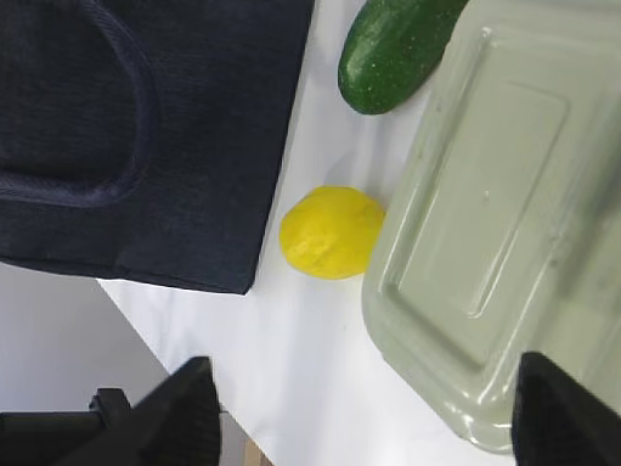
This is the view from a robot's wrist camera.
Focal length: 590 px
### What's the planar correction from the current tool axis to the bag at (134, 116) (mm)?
left: 125 mm; up: 11 mm

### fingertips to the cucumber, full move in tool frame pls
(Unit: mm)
right: 20 mm; up: 57 mm; forward: 190 mm

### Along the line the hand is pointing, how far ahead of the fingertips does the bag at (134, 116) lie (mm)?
approx. 251 mm

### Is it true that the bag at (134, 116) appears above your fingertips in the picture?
yes

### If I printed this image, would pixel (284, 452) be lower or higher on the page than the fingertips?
lower

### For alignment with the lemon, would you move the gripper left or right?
left

